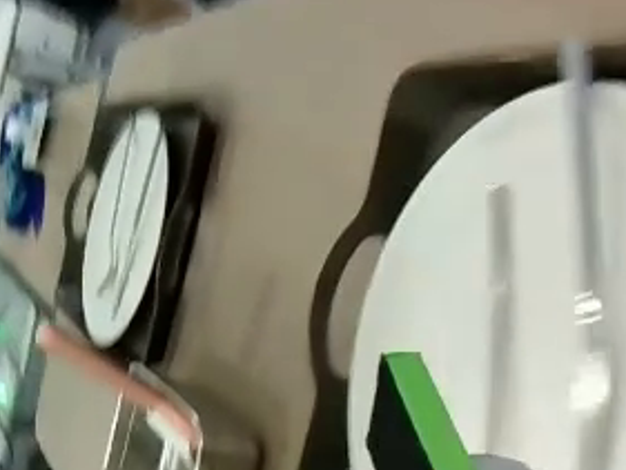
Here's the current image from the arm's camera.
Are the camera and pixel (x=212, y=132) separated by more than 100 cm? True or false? False.
